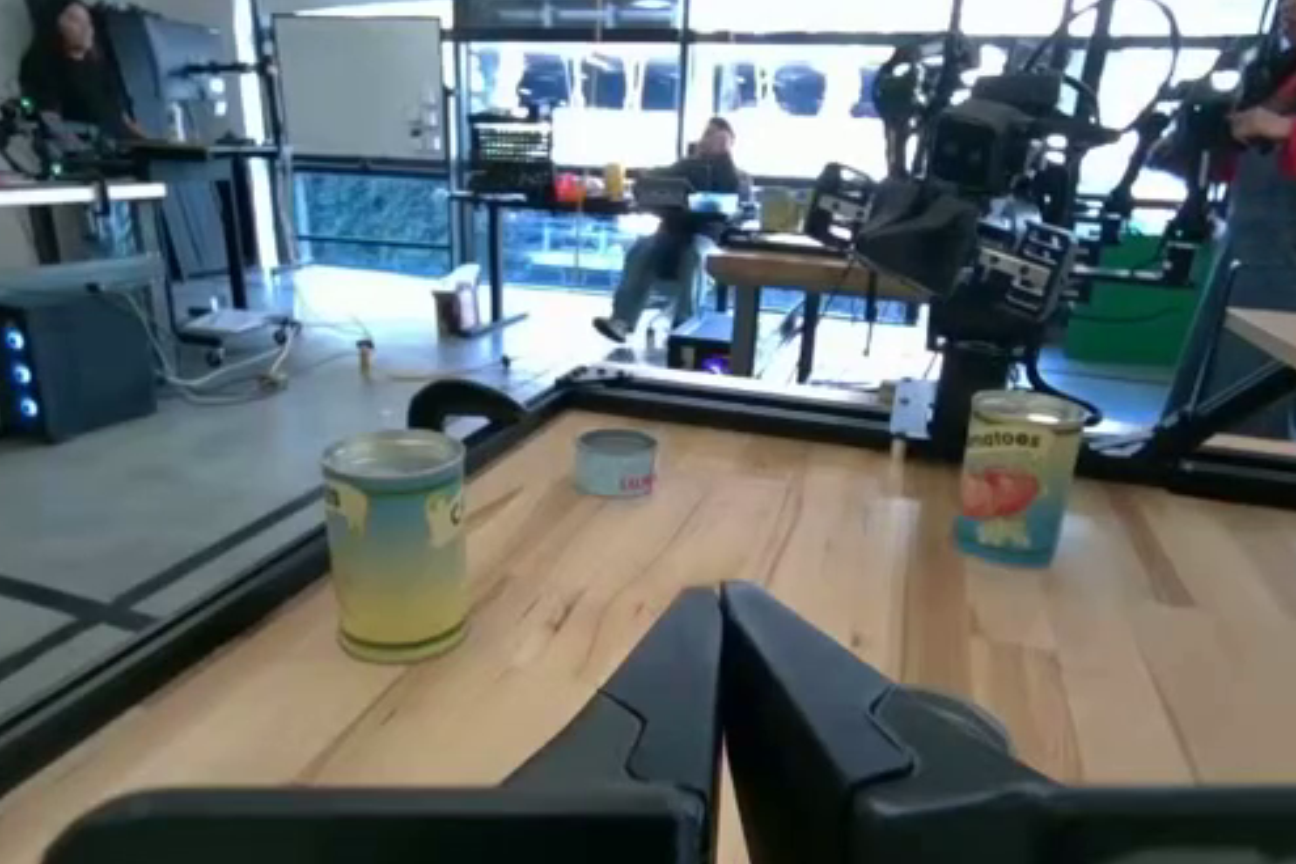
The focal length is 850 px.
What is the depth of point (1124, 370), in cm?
375.9
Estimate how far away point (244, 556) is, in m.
2.281
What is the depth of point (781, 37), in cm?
412.4
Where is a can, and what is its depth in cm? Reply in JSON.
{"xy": [394, 467], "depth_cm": 39.7}
